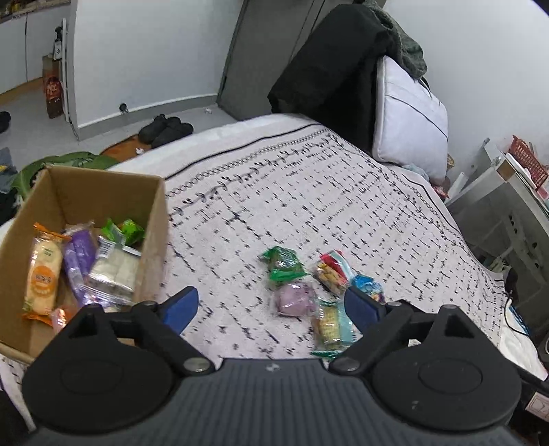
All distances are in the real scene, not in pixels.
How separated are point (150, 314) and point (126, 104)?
1.363 metres

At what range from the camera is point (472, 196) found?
496 millimetres

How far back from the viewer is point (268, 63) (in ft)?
3.715

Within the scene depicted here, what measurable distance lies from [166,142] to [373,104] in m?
0.894

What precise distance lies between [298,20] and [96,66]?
0.957 m

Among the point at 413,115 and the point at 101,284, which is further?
the point at 413,115

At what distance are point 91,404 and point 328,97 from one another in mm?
632

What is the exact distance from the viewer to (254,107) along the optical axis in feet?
4.340

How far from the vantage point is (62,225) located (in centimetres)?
24.5

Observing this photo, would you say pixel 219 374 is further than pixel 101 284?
No

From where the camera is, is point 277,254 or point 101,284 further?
point 277,254

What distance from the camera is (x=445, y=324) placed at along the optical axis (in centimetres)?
7.1

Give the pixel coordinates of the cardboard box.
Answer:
[156, 219]

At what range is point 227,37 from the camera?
3.751 feet

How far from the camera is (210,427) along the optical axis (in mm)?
39

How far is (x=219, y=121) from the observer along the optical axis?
1.365 m

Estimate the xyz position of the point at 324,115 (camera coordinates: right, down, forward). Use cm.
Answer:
(12.8, -28.3, 58.5)

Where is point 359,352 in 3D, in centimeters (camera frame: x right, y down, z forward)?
(2.5, 3.6, 6.5)
